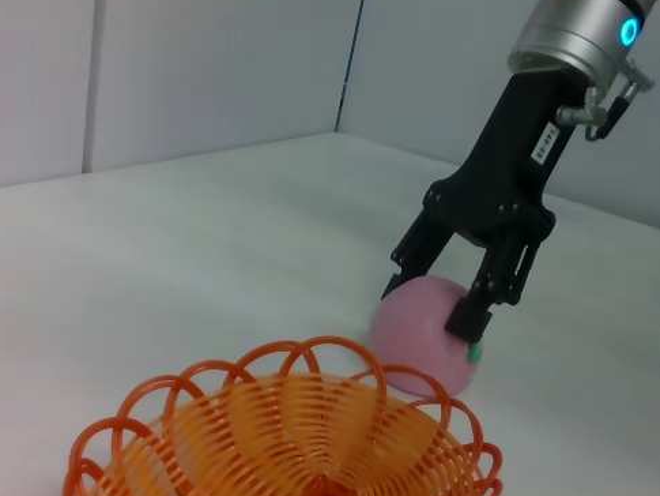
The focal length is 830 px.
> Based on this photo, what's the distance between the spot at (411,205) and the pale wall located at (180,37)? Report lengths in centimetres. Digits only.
23.5
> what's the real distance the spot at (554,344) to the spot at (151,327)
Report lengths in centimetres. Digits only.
23.9
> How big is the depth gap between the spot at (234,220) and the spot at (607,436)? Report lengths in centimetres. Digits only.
19.3
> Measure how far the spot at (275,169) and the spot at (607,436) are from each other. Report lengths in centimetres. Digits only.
41.9
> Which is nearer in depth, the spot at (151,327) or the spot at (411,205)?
spot at (151,327)
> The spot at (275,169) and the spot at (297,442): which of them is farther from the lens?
spot at (275,169)
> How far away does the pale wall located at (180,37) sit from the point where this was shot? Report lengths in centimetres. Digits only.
66.3
